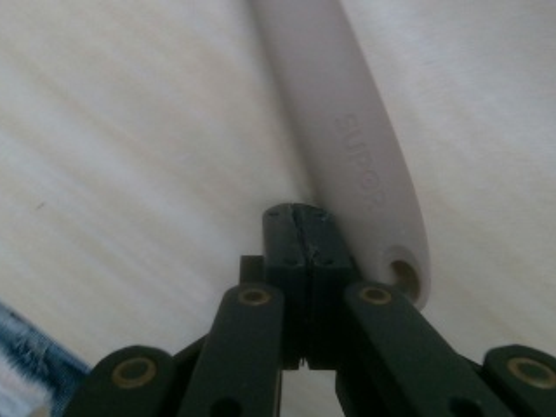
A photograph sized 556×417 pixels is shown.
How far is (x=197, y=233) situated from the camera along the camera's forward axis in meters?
0.118

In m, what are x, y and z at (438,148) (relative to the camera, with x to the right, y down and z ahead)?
(0.045, -0.017, 0.108)

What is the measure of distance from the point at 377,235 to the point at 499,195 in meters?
0.048

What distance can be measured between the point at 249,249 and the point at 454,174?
0.064m

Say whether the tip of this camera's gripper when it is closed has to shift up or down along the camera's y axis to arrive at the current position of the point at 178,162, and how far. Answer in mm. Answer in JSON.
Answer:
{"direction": "up", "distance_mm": 20}

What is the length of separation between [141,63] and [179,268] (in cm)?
6.3

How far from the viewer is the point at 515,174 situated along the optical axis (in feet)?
0.355

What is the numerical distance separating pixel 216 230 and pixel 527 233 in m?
0.091

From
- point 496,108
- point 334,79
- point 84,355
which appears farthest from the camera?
point 84,355

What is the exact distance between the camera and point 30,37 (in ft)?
0.348

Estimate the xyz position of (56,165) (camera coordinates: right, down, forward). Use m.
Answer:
(-0.070, -0.013, 0.115)

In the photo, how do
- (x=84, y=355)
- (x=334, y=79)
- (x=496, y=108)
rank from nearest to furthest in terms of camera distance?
(x=334, y=79), (x=496, y=108), (x=84, y=355)

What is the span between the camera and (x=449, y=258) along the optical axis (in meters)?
0.115

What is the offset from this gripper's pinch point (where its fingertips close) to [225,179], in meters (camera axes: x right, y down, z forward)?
(-0.019, -0.015, 0.001)

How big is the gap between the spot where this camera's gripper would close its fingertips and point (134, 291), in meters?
0.056

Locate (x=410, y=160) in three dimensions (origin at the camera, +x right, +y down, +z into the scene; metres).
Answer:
(0.038, -0.014, 0.110)

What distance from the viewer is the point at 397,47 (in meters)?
0.103

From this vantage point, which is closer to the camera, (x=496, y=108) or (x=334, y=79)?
(x=334, y=79)

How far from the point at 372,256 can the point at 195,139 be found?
0.198ft

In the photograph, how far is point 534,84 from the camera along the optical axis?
10.3 cm

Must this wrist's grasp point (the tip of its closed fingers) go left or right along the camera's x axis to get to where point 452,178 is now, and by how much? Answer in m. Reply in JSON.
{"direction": "right", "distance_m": 0.047}

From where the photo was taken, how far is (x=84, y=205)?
0.385ft

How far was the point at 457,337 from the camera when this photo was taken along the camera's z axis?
121mm

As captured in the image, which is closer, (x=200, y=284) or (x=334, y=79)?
(x=334, y=79)

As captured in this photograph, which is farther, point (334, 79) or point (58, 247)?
point (58, 247)

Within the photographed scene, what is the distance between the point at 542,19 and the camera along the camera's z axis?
0.327 ft

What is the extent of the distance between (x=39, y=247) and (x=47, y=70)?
0.187ft
